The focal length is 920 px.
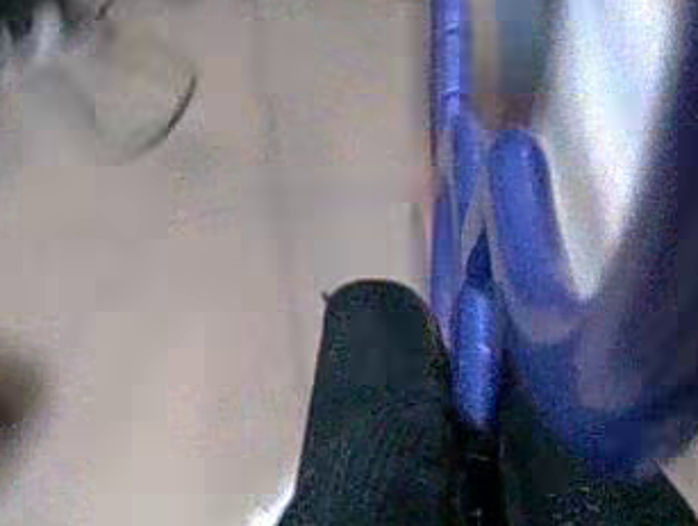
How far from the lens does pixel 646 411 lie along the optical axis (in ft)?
0.26

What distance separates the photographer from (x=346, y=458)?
69mm

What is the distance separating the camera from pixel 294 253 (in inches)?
41.80

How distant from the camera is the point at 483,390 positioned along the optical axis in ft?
0.26

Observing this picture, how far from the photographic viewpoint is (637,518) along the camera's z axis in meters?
0.07

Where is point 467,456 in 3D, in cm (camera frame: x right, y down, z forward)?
(1.0, 1.6, 7.4)

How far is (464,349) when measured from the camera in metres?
0.08

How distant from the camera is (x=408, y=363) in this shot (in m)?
0.08

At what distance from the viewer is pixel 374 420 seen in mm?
72

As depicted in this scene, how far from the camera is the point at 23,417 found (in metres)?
0.99
